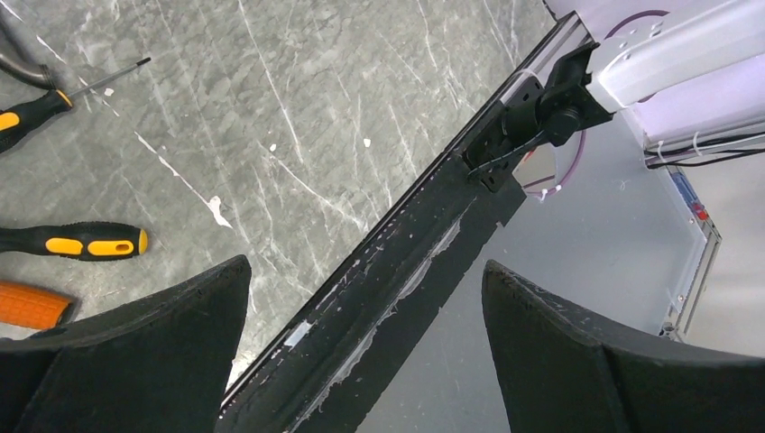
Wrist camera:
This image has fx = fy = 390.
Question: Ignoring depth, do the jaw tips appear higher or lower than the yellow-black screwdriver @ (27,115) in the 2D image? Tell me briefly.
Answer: In the 2D image, the jaw tips appear lower than the yellow-black screwdriver @ (27,115).

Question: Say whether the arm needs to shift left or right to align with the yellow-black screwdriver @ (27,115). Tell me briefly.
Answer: Measured against the claw, the yellow-black screwdriver @ (27,115) lies left.

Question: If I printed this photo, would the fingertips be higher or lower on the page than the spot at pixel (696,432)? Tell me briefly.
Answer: The fingertips are higher in the photo.

